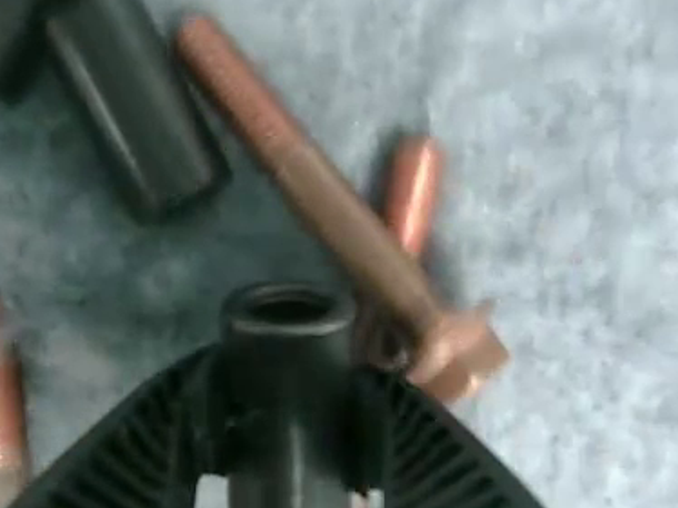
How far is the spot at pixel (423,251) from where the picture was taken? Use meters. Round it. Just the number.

0.14

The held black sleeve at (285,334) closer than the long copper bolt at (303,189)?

Yes.

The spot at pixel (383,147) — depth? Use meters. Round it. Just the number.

0.14

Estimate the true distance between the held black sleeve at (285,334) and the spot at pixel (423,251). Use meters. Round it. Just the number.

0.04

